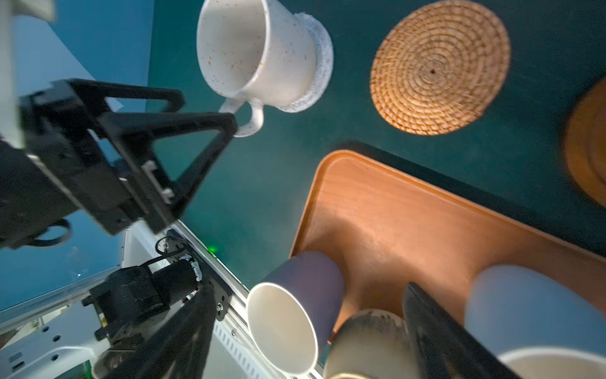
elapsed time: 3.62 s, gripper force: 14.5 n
Prompt: Guess how far the spot at (299,197) is from the lens. Give it in cm. Round it.
Response: Approx. 28 cm

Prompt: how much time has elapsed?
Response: 3.62 s

Prompt: How far is the grey-white woven coaster at (323,62) from where the picture was taken in cm? Round it.
Response: Approx. 24 cm

Prompt: At what distance from the camera does the spot at (73,156) appear in cm? Round it.
Response: Approx. 11 cm

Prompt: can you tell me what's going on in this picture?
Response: a robot's gripper hangs over a dark green table with a few cups, some round mats and an orange-brown tray, while another robot arm reaches in from the left by a speckled mug.

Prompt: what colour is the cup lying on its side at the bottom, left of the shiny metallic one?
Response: purple outside, white inside

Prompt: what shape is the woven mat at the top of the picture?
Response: it's round and flat, like a disc.

